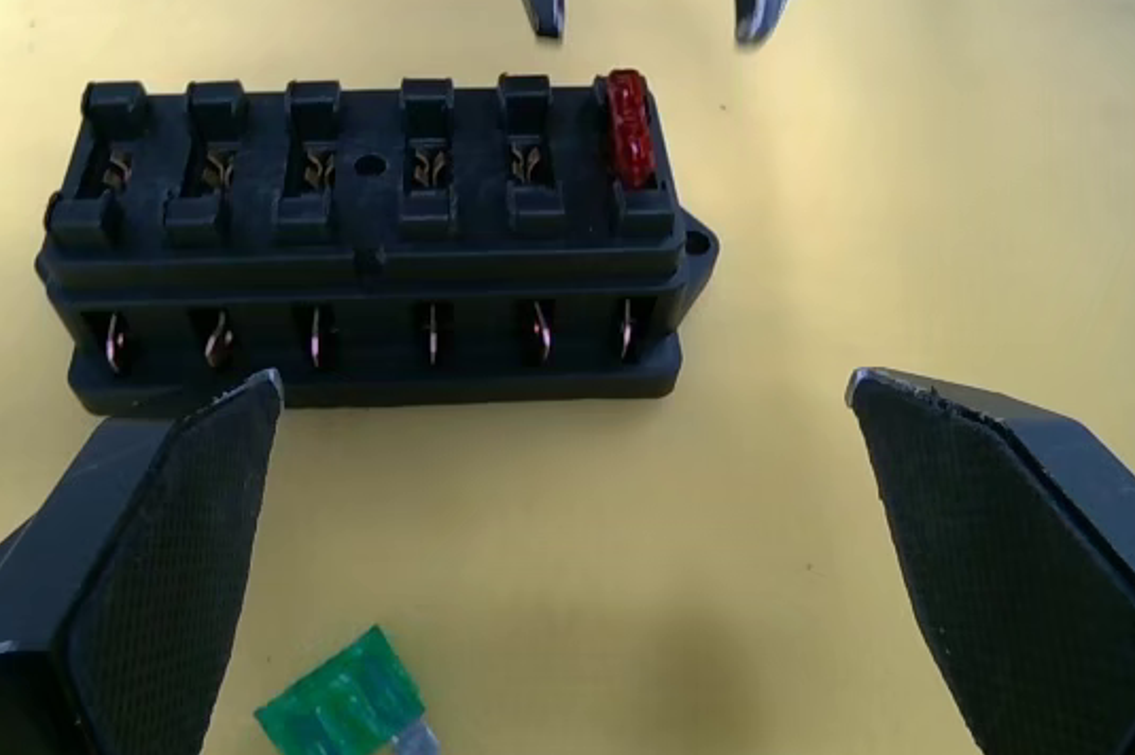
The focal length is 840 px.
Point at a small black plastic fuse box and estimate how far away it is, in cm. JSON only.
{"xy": [425, 242], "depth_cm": 11.9}
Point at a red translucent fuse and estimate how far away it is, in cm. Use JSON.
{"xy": [626, 90], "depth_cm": 12.7}
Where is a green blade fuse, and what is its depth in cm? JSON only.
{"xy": [353, 705], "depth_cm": 10.3}
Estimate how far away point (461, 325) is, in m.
0.127
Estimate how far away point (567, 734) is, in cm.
10.5
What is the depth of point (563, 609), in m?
0.114
